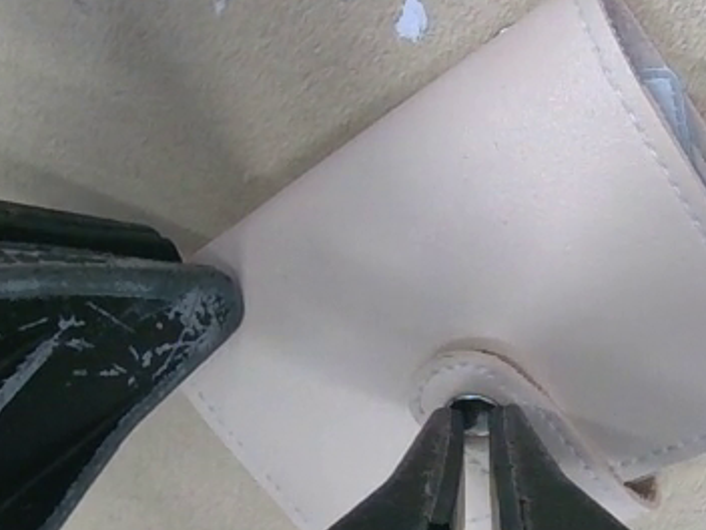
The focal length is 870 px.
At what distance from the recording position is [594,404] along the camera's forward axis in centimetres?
13.9

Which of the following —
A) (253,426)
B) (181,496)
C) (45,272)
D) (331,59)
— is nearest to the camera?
(45,272)

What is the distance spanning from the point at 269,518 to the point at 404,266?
8.6cm

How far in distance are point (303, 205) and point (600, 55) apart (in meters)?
0.055

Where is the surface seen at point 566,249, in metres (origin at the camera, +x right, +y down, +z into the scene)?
(0.034, -0.002, 0.134)

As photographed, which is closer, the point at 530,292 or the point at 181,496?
the point at 530,292

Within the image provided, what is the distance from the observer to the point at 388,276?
14.9 cm

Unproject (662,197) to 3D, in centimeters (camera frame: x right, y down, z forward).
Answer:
(4.6, -1.0, 12.5)

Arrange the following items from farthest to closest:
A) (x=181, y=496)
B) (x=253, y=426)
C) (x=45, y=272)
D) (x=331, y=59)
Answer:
(x=181, y=496)
(x=253, y=426)
(x=331, y=59)
(x=45, y=272)

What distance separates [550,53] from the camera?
127mm

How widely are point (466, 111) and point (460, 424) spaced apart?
0.048 metres

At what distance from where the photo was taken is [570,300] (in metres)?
0.136

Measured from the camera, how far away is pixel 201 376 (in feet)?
0.566

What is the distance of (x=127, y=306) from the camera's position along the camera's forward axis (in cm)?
13.7

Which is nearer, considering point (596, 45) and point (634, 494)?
point (596, 45)

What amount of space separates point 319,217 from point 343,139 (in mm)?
15

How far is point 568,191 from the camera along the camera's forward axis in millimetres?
131

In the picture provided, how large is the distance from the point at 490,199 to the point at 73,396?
2.74 inches

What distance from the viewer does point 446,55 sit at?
14.1 centimetres

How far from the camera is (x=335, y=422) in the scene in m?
0.167

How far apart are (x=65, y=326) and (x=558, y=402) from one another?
7.7 cm

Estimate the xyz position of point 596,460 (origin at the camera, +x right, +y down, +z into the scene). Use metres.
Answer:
(0.041, 0.033, 0.142)

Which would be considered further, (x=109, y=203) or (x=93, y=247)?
(x=109, y=203)
